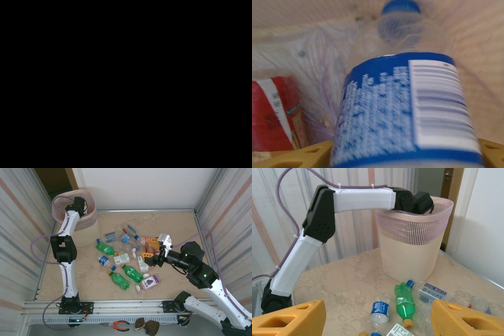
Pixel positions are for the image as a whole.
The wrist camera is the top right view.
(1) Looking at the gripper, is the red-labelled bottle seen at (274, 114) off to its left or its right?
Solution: Left.
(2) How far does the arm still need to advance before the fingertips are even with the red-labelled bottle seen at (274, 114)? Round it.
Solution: About 3cm.
